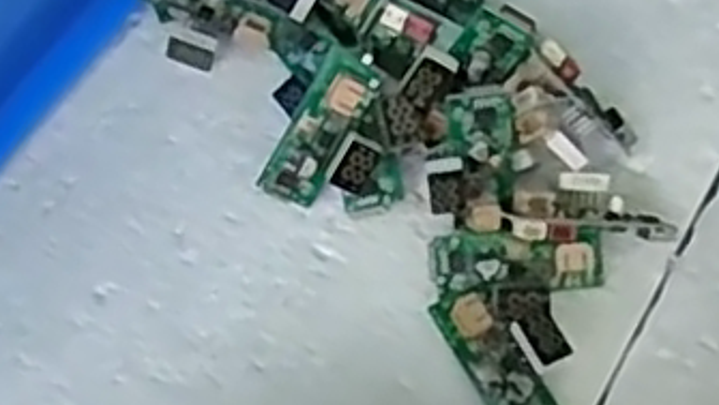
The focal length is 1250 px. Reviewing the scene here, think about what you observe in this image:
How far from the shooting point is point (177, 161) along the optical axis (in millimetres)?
308

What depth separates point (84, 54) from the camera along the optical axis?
31.8cm

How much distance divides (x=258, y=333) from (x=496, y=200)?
0.207 ft

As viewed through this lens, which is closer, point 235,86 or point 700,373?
point 700,373

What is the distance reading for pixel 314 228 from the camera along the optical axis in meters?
0.300

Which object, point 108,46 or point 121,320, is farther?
point 108,46

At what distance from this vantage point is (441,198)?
279 millimetres

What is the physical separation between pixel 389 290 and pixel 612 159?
0.209 feet

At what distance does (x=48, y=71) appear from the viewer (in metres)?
0.312

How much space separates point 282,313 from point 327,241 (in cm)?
2.1

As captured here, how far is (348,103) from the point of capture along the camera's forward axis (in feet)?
0.928

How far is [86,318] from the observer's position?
0.290 meters

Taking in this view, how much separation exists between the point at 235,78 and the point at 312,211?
0.041 m

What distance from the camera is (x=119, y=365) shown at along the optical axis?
284 millimetres

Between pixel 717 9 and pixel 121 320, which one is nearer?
pixel 121 320

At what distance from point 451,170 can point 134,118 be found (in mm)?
87

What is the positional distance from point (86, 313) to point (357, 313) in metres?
0.063

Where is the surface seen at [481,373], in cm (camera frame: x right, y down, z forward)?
(2.7, 3.8, 27.8)

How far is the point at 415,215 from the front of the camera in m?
0.301

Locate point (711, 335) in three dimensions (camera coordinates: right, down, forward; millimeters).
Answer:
(80, 30, 287)

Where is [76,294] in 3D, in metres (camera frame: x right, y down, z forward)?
(-0.067, 0.022, 0.293)
